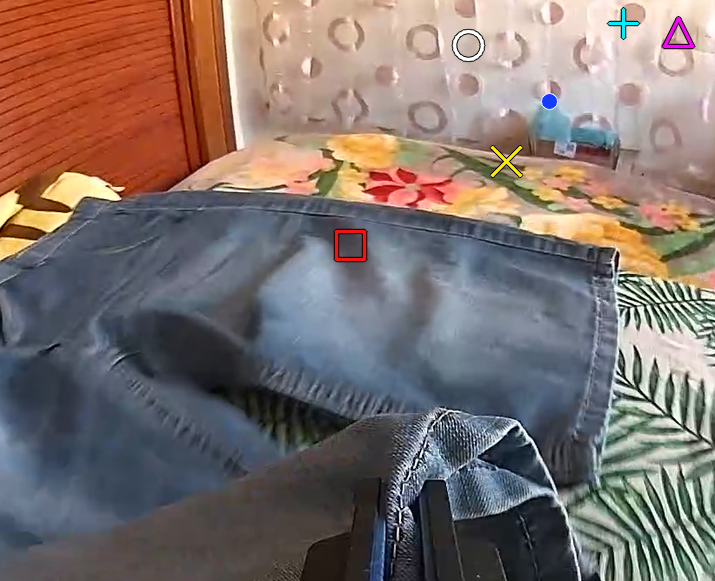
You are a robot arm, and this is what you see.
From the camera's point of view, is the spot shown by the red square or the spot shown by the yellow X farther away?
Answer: the spot shown by the yellow X
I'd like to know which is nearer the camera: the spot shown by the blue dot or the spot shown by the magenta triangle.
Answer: the spot shown by the magenta triangle
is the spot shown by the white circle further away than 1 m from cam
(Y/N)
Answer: Y
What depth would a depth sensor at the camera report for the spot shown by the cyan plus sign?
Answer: about 1.6 m
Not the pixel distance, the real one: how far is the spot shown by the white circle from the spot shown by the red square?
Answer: about 1.7 m
